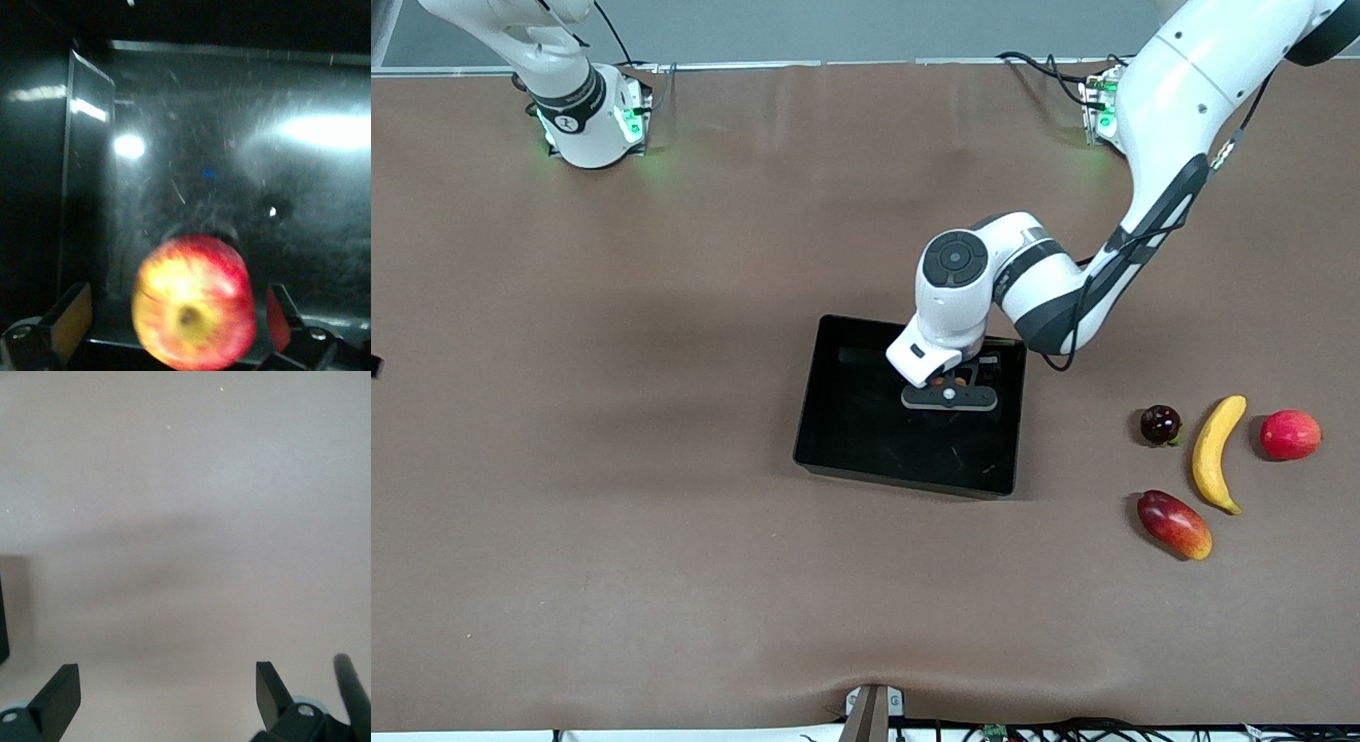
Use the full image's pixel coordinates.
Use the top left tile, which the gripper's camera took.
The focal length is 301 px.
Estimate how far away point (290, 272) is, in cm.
20.8
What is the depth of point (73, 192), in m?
0.22
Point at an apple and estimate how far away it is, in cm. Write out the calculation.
Position in the image: (193, 301)
Opposite edges: (131, 302), (253, 302)
Span in pixels = 253 - 131 = 122 px
Actual span ~ 6.4 cm
Depth = focal length * actual span / span in pixels = 301 * 6.4 / 122 = 15.8 cm
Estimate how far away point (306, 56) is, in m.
0.20
